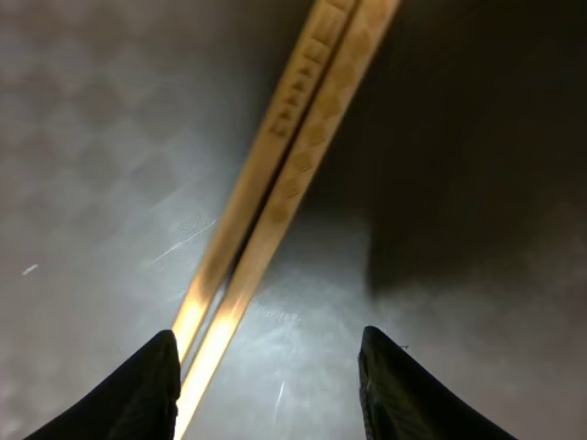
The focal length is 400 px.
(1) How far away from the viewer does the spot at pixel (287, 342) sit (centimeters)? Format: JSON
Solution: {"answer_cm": 12.1}
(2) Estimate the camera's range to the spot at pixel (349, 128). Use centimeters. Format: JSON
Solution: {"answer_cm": 10.1}
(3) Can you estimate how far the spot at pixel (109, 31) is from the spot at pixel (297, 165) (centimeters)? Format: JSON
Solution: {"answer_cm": 6.0}
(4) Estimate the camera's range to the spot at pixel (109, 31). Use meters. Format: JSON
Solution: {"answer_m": 0.099}
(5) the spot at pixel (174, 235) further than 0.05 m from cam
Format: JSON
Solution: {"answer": true}
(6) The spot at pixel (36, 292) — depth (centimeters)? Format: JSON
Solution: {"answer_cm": 12.4}
